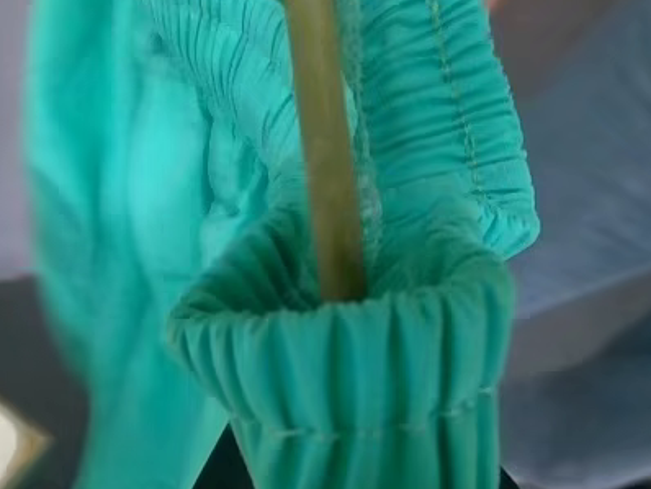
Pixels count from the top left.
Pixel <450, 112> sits 0.106 metres from the camera.
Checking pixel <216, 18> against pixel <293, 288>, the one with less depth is pixel <293, 288>.
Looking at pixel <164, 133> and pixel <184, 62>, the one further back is pixel <164, 133>.
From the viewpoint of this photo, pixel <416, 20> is 0.111 metres away.
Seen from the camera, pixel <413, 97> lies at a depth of 0.106 metres.
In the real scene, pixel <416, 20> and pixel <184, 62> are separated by 0.042 metres, point to point.
